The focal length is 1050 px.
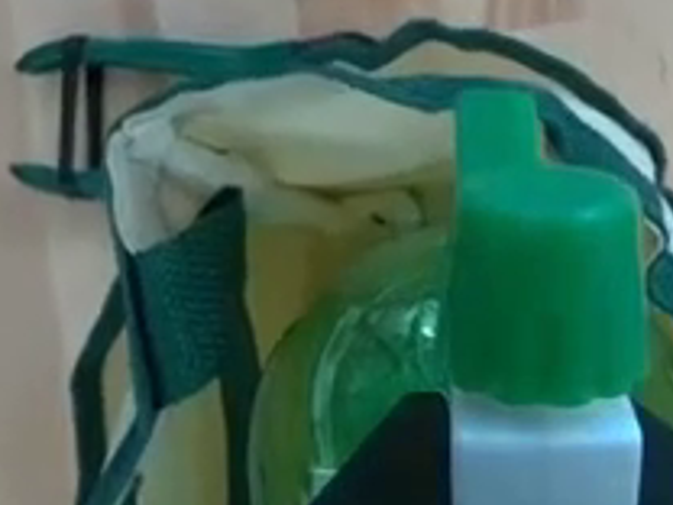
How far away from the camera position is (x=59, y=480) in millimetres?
328

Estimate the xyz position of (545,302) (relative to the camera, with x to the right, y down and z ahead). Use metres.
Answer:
(0.016, 0.004, 0.081)

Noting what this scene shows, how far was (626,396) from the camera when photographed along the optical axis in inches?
3.27

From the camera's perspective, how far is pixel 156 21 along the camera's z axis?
329mm

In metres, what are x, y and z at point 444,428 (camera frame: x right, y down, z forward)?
(0.010, 0.016, 0.093)

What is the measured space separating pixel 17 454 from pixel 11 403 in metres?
0.016

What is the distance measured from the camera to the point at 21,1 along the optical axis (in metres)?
0.339

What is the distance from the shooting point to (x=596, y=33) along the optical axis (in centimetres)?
30.2

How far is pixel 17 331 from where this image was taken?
1.093 ft

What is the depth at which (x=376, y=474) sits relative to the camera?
84mm

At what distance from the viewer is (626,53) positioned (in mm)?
300

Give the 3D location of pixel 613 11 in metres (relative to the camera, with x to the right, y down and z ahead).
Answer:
(0.081, -0.070, 0.301)

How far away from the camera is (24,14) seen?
33.8 centimetres
